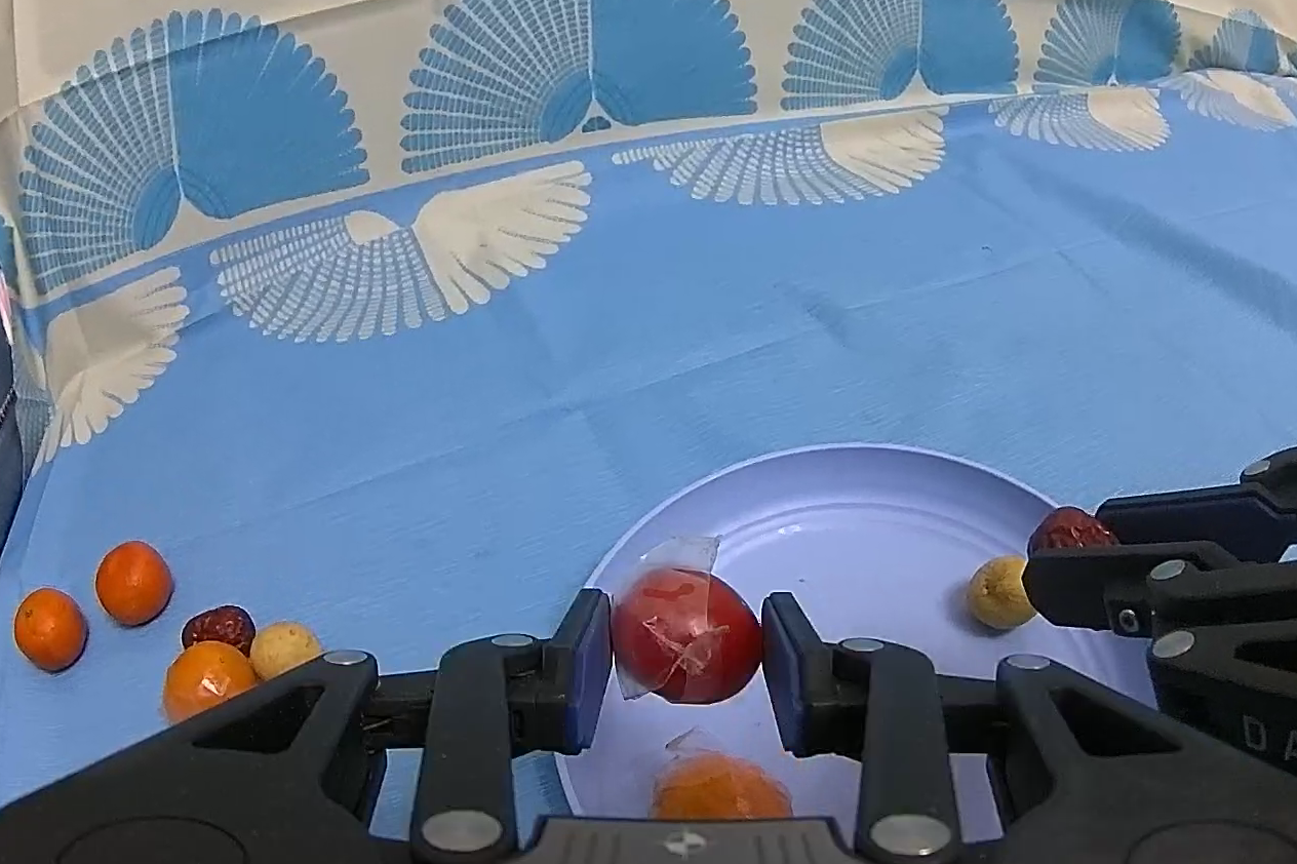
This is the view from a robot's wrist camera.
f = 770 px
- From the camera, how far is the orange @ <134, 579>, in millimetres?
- Roughly 265mm.
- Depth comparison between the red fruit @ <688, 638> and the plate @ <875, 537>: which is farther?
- The plate.
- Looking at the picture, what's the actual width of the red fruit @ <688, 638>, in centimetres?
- Roughly 3.1cm.
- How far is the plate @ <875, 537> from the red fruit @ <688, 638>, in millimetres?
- Roughly 162mm.
